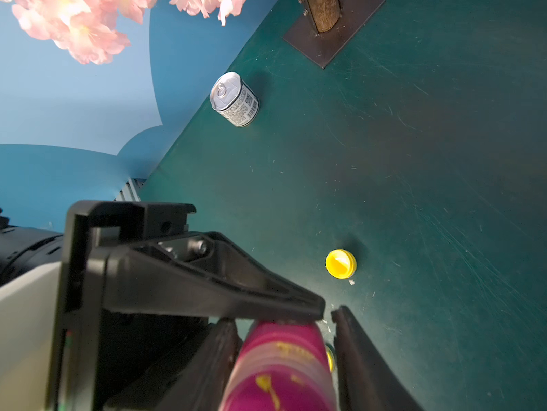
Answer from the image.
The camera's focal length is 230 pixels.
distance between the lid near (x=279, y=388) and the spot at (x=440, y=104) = 0.357 m
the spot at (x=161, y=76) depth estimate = 0.505 m
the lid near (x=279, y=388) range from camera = 0.072 m
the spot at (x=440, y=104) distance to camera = 0.291 m
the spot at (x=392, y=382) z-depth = 0.062 m
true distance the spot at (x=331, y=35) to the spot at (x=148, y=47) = 0.366 m
